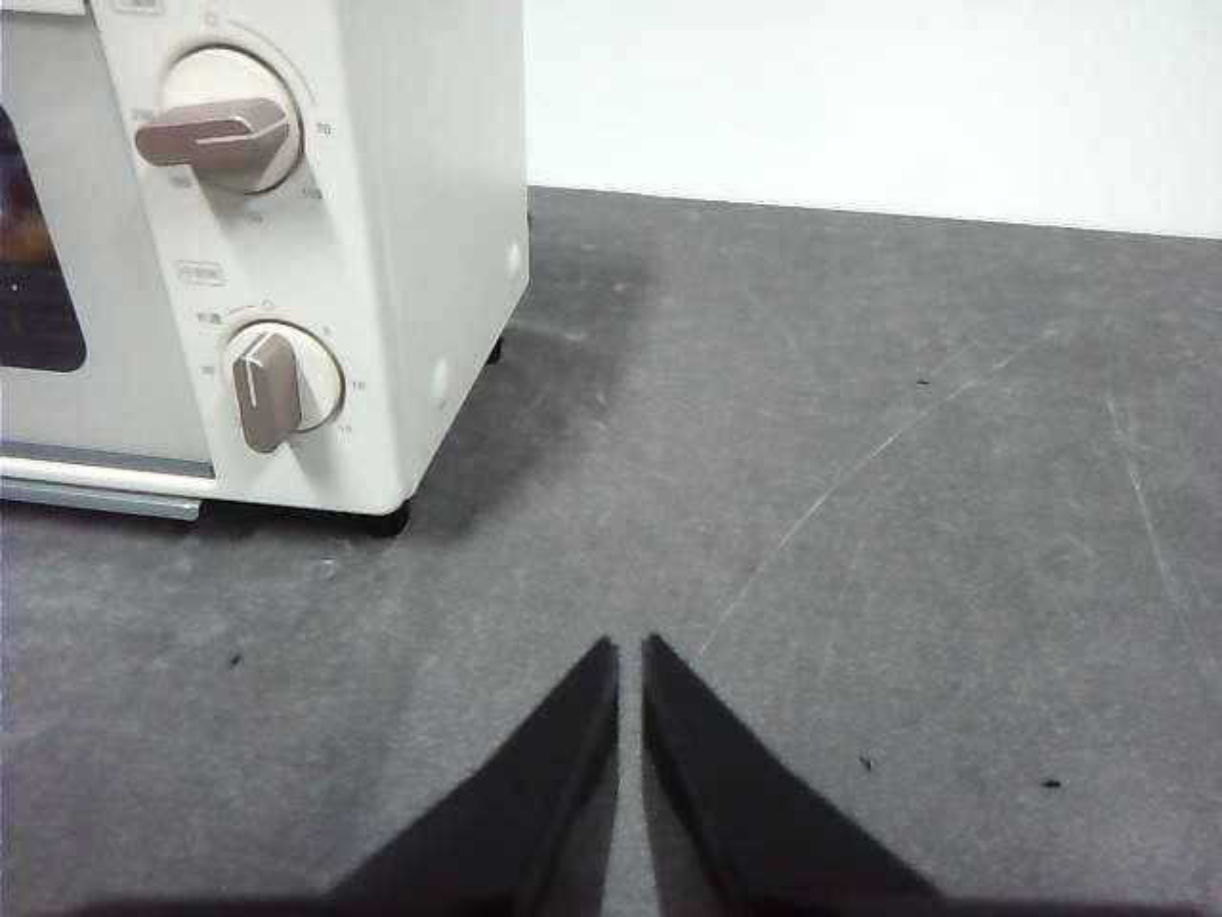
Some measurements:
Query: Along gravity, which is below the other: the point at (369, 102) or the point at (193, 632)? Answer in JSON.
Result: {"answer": "point at (193, 632)"}
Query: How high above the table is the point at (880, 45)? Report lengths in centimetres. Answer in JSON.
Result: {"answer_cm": 11.6}
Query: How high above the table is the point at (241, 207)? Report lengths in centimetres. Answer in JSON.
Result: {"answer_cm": 12.9}
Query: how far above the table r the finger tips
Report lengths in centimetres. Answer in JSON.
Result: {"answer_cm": 11.4}
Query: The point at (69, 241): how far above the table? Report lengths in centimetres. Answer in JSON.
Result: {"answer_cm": 11.4}
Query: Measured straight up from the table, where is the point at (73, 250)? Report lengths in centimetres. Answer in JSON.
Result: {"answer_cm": 11.1}
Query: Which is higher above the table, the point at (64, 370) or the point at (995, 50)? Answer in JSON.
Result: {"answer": "point at (995, 50)"}
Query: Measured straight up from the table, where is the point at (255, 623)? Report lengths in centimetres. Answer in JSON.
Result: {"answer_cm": 0.0}
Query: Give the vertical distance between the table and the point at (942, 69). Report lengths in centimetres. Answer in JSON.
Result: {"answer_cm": 10.4}
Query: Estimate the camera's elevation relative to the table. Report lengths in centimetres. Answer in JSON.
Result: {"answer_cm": 20.8}
